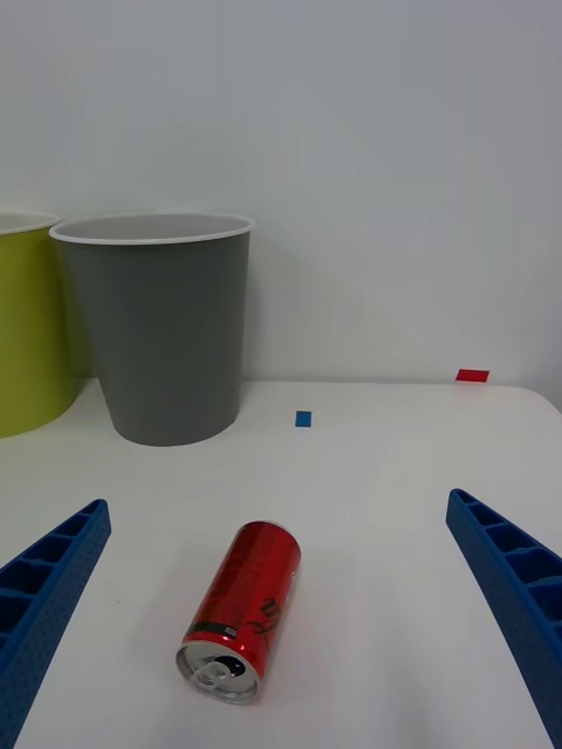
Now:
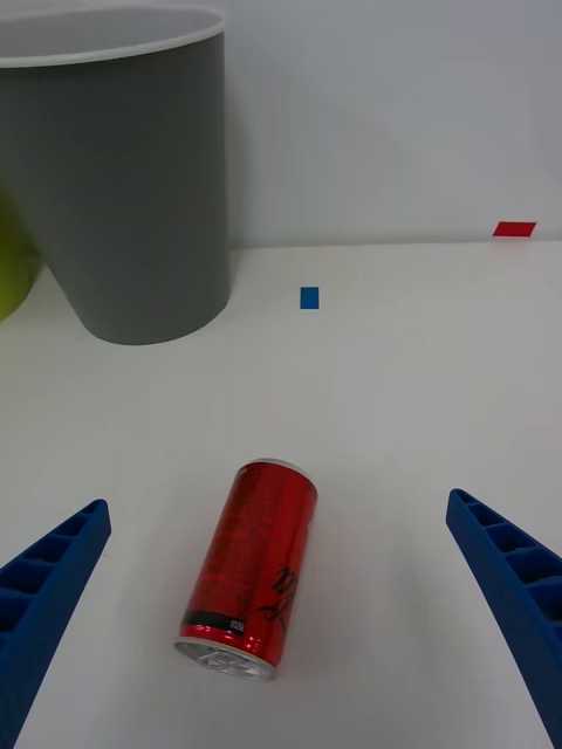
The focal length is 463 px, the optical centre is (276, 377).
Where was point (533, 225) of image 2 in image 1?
[487, 373]
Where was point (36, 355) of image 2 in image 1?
[75, 449]
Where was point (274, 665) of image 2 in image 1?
[258, 674]
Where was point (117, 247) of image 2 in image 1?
[158, 363]
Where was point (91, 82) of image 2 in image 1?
[163, 254]
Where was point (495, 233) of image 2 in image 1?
[457, 378]
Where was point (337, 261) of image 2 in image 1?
[328, 394]
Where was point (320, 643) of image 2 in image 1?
[298, 677]
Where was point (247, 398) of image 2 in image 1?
[247, 489]
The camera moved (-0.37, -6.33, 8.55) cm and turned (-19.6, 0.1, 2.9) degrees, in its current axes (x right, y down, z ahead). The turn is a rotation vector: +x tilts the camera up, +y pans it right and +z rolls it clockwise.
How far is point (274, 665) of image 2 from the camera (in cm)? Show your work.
In image 1: (258, 674)
Lens distortion: small
With the camera's turn undone = (258, 674) rotated by (19.6, -0.1, -2.9) degrees = (269, 485)
Shift in y = 485 − 665 = -180 px
Pixels from centre = 485 − 377 = 108 px
Depth = (focal length × move down − pixels from centre × move ahead) ÷ shift = (463 × (-6.33) − 108 × 8.55) ÷ (-180) = (-2930.79 − 923.4) ÷ (-180) = -3854.19 ÷ (-180) = 21.4 cm
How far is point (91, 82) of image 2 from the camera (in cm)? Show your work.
In image 1: (163, 254)
Lens distortion: too large to triangulate
Depth by eye ≈ 25.5 cm
